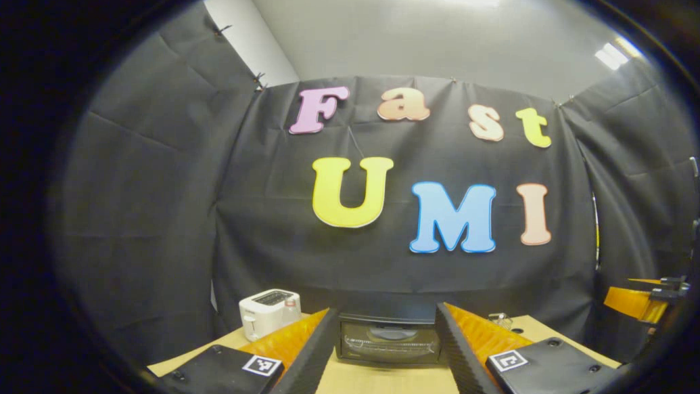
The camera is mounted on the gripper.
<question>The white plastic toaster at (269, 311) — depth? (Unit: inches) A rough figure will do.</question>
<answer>approx. 20 inches</answer>
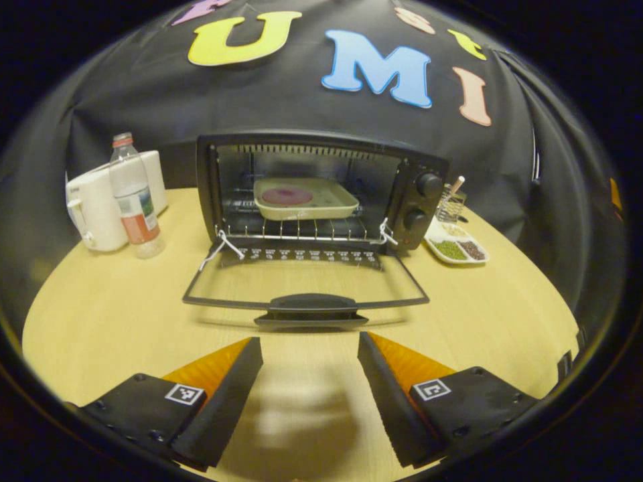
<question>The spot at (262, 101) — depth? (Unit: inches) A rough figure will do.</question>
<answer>approx. 18 inches</answer>
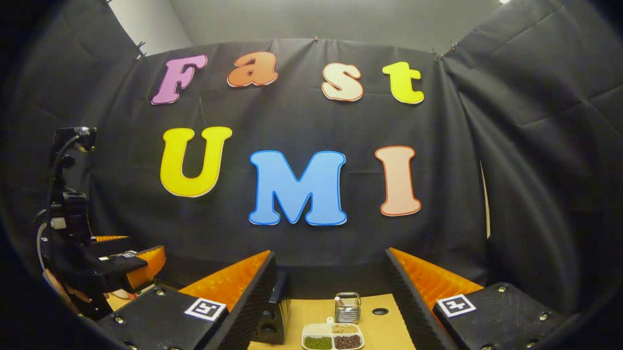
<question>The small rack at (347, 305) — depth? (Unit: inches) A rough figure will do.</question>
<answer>approx. 21 inches</answer>
